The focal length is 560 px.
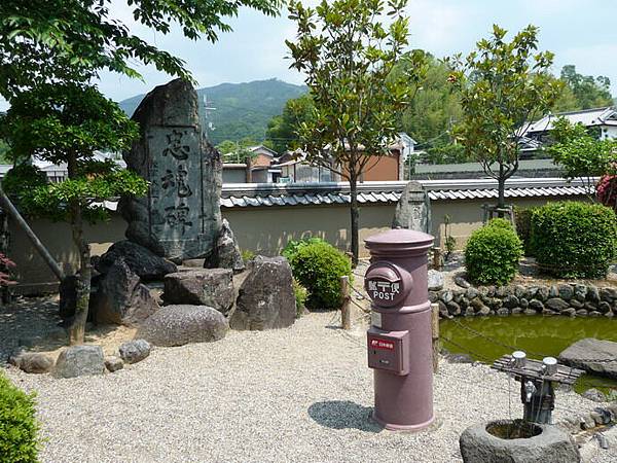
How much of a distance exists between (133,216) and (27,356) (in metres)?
3.17

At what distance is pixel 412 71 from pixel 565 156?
4.51m

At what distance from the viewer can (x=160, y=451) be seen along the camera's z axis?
180 inches

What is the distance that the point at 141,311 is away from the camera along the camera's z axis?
7.92 metres

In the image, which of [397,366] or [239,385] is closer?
[397,366]

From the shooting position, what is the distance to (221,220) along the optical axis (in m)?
9.88

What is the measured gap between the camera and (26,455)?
3340 millimetres

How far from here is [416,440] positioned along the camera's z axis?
471 cm

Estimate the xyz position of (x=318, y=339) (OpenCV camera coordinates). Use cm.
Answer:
(14, 155, 809)

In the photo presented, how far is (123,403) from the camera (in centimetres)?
555

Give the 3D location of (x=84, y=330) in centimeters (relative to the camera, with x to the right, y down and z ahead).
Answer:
(-297, 132, 746)

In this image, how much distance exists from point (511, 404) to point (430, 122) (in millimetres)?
48854

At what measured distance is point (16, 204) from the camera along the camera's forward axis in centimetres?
1016

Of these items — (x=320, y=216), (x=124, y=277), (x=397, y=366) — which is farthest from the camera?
(x=320, y=216)

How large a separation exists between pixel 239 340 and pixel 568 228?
7.52 meters

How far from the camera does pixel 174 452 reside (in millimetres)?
4559

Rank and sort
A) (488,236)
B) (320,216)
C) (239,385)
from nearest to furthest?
(239,385) < (488,236) < (320,216)

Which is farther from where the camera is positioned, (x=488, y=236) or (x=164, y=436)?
(x=488, y=236)

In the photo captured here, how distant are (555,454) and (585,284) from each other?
8600 mm

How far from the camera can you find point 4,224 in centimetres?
985

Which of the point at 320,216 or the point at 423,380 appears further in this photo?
the point at 320,216

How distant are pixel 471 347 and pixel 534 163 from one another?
25.2 meters

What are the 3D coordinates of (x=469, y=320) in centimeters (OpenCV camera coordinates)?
(307, 170, 1073)
